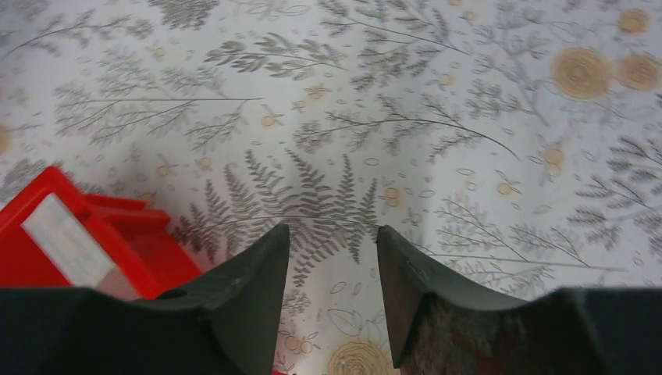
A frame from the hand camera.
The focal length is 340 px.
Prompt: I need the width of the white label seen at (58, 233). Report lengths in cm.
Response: 2.4 centimeters

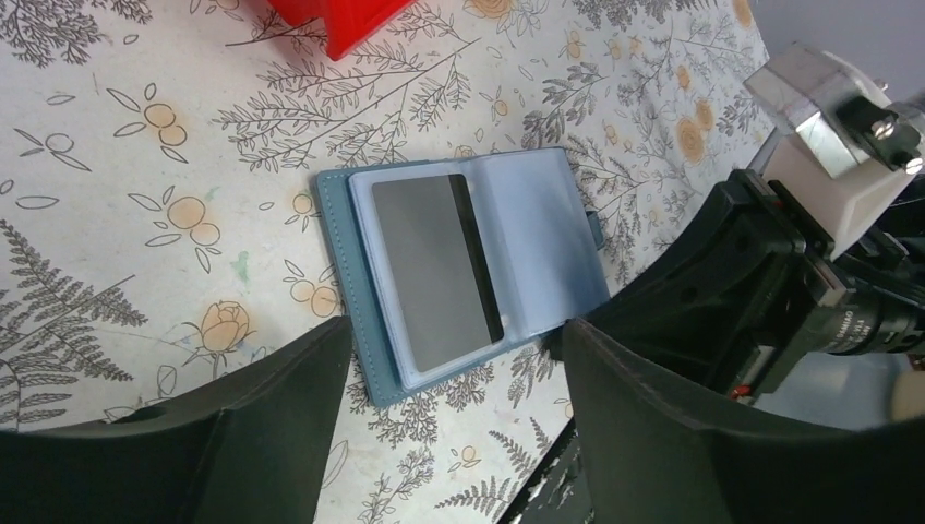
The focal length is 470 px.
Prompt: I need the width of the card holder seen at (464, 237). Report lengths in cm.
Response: 9.8 centimeters

